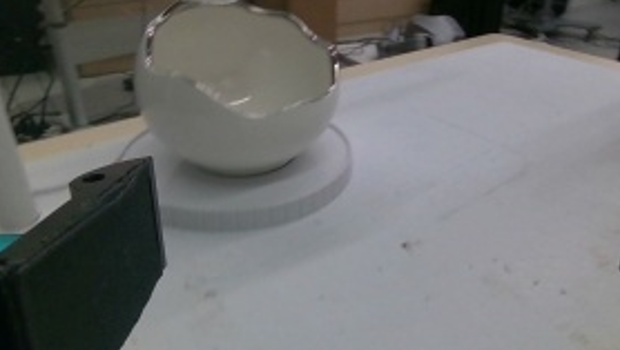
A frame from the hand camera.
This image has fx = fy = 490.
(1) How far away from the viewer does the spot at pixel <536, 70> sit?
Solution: Around 0.590 m.
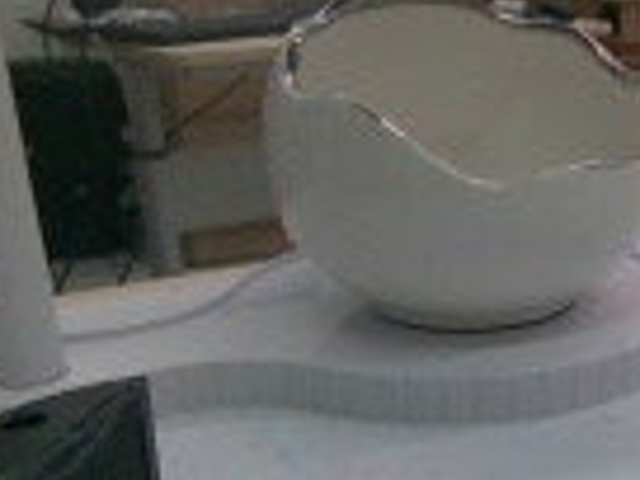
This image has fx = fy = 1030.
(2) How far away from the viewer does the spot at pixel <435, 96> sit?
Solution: Around 0.384 m.
